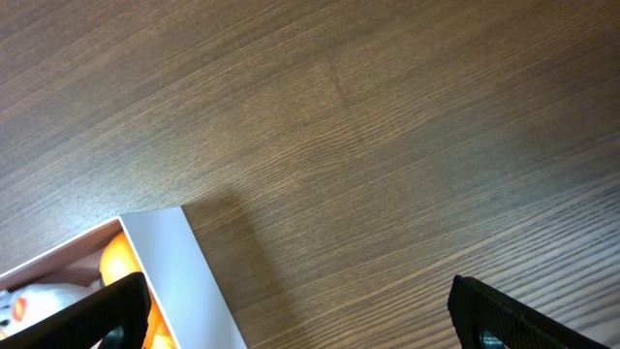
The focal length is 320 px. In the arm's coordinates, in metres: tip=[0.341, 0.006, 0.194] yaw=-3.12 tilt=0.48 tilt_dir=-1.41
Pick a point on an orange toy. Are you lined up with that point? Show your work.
Orange toy: pixel (119, 265)
Where the gripper would land: (324, 220)
Gap right in the image ≈ -0.165 m
Gap up in the image ≈ -0.032 m
Image right, in the arm's axes = (cos(yaw), sin(yaw)) = (cos(-3.12), sin(-3.12)) = (-1.000, -0.022)
Image up, in the arm's axes = (-sin(yaw), cos(yaw)) = (0.022, -1.000)
Move = gap right × image right + gap up × image up = -0.165 × (-1.000, -0.022) + (-0.032) × (0.022, -1.000) = (0.164, 0.036) m
Goal = tip + move = (0.341, 0.006) + (0.164, 0.036) = (0.505, 0.042) m
Length of the move = √(0.164² + 0.036²) = 0.168 m
Lined up (within 0.02 m)? 0.168 ≥ 0.02, so no
